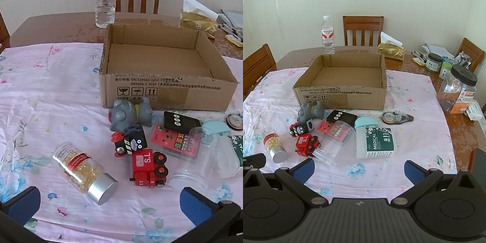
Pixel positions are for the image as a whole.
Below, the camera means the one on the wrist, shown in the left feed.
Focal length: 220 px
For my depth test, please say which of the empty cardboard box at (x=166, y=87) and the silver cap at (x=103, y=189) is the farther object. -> The empty cardboard box.
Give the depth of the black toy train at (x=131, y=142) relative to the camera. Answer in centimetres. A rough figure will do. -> 30 cm.
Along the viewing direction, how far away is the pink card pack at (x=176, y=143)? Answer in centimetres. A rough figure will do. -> 33 cm.
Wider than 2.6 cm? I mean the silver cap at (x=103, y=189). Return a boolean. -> True
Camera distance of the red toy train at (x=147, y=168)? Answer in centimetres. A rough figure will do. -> 29 cm.
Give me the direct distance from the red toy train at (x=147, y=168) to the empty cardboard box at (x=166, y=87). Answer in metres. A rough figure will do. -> 0.15 m.
